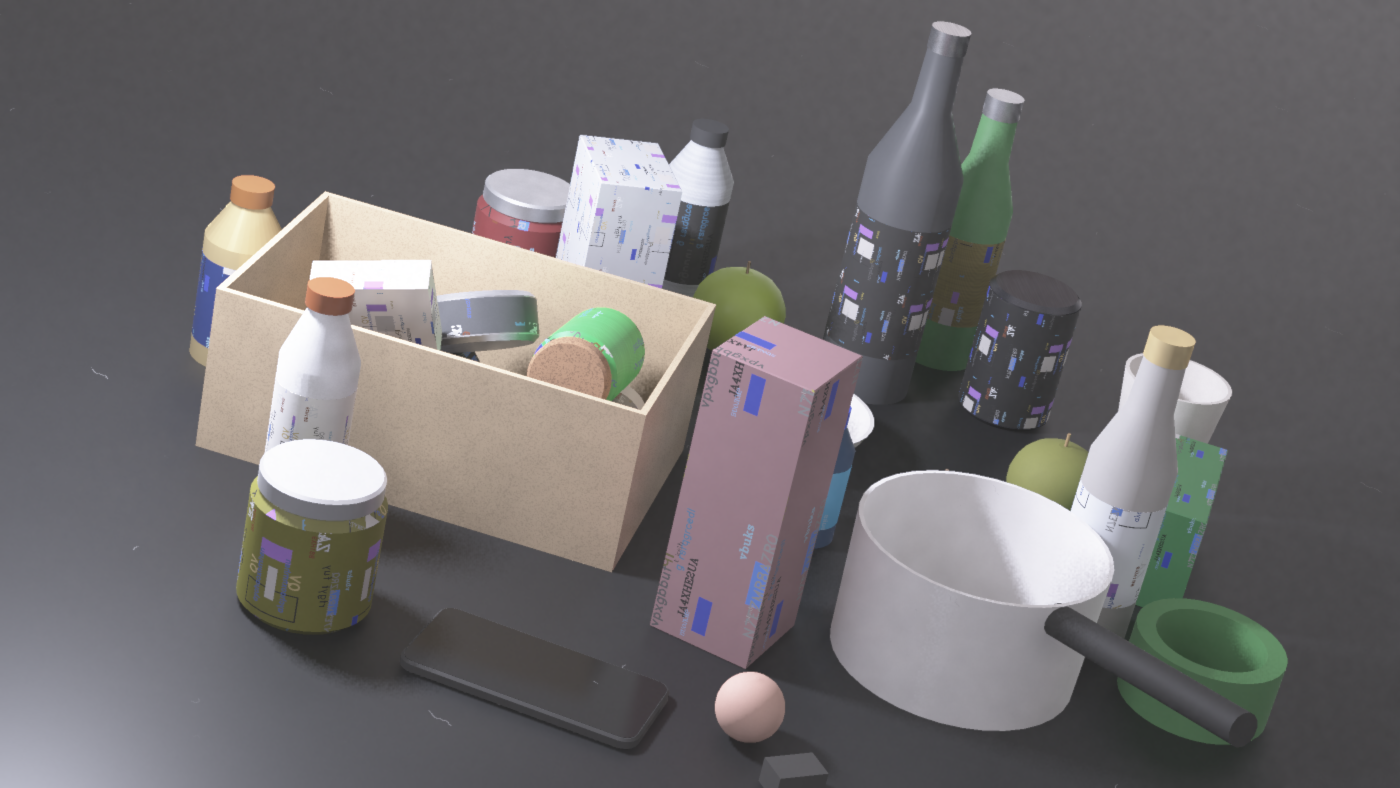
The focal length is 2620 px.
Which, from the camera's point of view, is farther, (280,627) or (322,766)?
(280,627)

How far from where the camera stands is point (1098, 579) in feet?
5.636

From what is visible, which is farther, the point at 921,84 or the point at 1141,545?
the point at 921,84

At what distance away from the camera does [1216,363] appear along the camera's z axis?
2277 millimetres

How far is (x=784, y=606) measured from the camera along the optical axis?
1700 millimetres

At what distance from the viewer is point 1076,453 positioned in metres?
1.909

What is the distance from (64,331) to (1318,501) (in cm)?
97.4

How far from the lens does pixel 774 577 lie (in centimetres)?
165.6

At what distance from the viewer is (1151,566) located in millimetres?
1841

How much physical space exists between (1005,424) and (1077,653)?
16.16 inches

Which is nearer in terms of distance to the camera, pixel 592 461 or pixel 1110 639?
pixel 1110 639

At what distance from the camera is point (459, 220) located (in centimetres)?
222.0

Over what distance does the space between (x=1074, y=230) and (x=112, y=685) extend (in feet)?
4.075

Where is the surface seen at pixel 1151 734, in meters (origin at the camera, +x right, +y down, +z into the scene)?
(0.294, 0.222, 1.706)

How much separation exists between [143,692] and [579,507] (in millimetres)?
340

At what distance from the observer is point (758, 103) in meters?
2.632

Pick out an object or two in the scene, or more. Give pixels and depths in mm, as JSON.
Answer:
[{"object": "can", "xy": [487, 320], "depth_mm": 1797}, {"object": "jar", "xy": [591, 354], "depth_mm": 1753}]

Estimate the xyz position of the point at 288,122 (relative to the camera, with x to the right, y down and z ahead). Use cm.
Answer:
(-36.7, -24.2, 233.7)
